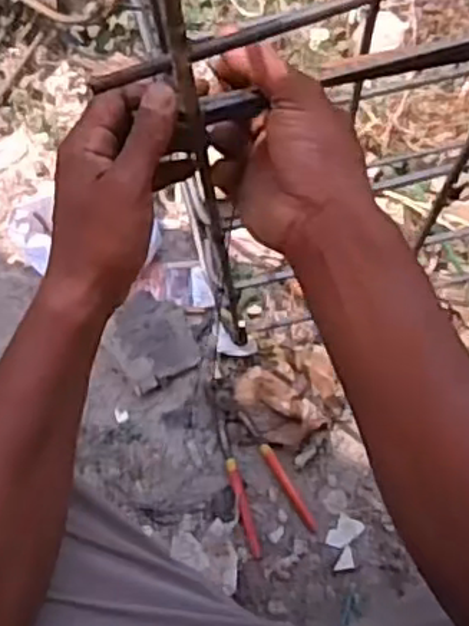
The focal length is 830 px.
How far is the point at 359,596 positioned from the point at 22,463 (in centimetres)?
65.9

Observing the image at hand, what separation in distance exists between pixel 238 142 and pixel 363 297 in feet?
0.455

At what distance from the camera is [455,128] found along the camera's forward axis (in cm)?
111.8

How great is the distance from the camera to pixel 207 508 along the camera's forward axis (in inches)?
38.75

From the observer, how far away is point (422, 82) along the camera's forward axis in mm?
1119

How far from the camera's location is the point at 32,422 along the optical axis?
1.470 feet

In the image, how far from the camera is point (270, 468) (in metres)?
1.006

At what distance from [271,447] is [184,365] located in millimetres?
149

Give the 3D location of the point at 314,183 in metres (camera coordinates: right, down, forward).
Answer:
(0.043, -0.069, 0.446)

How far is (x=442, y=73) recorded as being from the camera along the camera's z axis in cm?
112.2

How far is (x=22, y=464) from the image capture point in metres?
0.444

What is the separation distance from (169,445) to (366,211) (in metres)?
0.615

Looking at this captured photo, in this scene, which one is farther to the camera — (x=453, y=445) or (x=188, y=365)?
(x=188, y=365)

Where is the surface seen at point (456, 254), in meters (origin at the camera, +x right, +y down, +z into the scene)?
(0.291, -0.075, 1.095)

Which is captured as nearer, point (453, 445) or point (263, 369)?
point (453, 445)

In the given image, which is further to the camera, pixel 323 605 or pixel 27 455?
pixel 323 605

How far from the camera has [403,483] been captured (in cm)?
44.4

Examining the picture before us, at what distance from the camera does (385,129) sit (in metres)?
1.089

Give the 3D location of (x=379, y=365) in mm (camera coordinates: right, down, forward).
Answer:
(78, 29, 446)

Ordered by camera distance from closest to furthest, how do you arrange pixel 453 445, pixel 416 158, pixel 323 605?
pixel 453 445, pixel 323 605, pixel 416 158

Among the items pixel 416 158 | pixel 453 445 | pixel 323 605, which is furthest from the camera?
pixel 416 158

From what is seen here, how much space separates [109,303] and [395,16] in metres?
0.807

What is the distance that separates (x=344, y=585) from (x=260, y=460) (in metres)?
0.182
